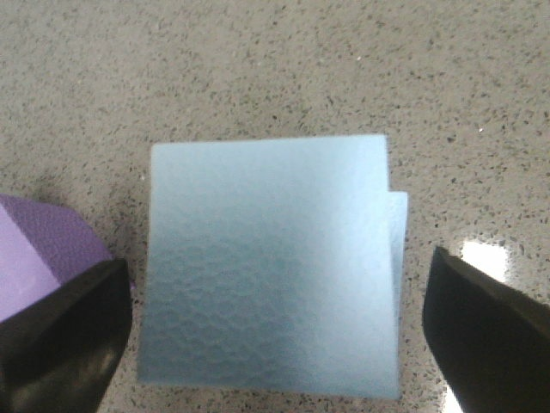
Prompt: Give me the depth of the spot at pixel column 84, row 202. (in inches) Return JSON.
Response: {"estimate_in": 9.6}

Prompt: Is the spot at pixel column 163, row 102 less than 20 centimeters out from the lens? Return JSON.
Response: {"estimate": false}

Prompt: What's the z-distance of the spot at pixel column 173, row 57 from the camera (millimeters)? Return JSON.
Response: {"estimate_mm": 256}

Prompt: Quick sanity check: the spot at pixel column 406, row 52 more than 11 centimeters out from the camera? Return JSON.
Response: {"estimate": true}

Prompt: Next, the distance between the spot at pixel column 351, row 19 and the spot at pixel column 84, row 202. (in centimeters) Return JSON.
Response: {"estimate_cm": 18.6}

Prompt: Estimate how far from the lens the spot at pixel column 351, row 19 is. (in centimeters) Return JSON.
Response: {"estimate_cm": 24.2}

